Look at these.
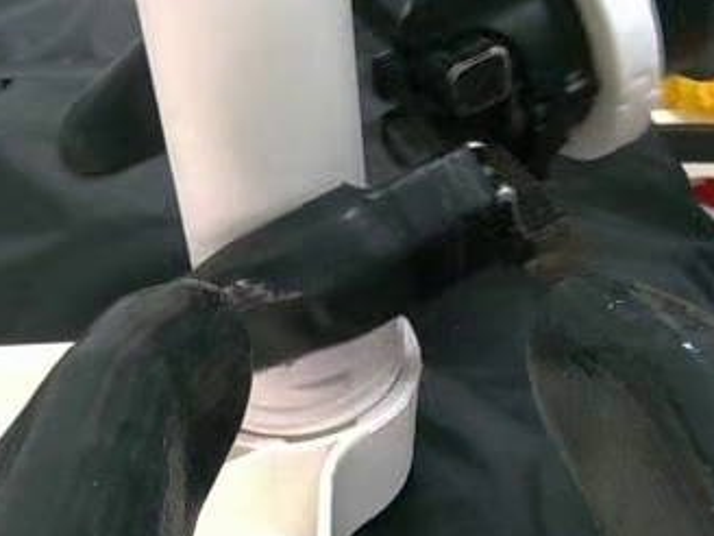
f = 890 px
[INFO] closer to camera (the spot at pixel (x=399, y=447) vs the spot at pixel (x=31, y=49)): spot at pixel (x=399, y=447)
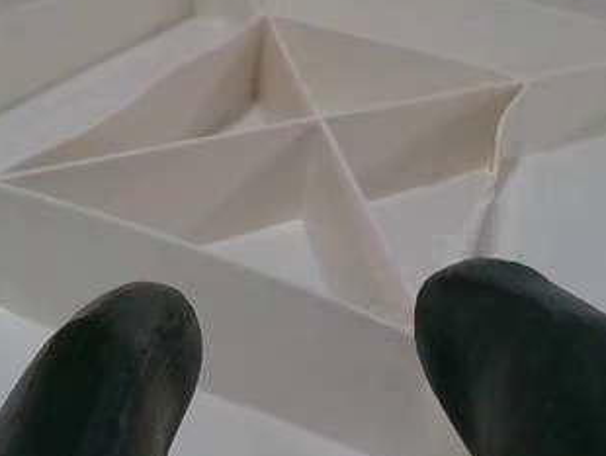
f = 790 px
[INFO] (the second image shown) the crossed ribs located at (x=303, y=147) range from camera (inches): 8.6
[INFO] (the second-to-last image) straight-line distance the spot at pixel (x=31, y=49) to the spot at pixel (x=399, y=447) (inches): 12.1
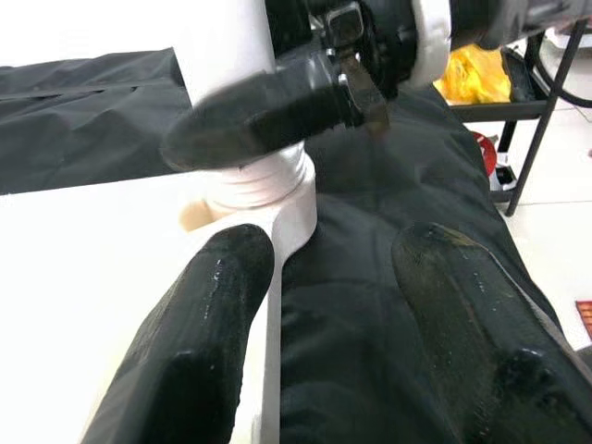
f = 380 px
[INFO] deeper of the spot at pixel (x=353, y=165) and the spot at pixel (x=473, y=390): spot at pixel (x=353, y=165)
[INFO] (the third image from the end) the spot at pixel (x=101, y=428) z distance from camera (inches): 2.6
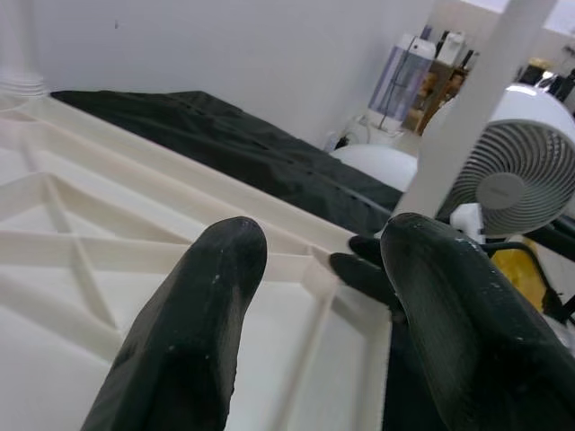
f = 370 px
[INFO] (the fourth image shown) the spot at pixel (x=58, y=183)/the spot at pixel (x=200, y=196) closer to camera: spot at pixel (x=58, y=183)
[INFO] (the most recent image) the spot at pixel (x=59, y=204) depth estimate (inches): 11.2
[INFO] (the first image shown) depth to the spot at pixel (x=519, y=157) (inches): 7.7
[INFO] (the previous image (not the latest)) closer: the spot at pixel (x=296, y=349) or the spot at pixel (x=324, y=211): spot at pixel (x=296, y=349)
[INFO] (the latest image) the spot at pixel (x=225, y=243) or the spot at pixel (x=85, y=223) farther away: spot at pixel (x=85, y=223)
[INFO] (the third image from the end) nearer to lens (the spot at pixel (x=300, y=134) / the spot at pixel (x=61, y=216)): spot at pixel (x=61, y=216)
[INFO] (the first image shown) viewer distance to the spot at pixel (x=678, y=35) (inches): 7.8
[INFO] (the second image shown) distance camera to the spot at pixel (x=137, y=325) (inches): 3.2
